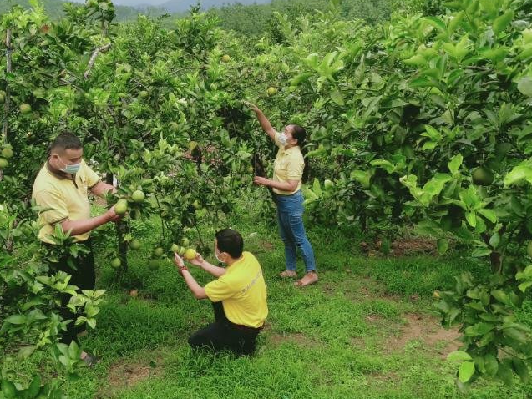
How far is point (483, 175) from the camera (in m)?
1.94
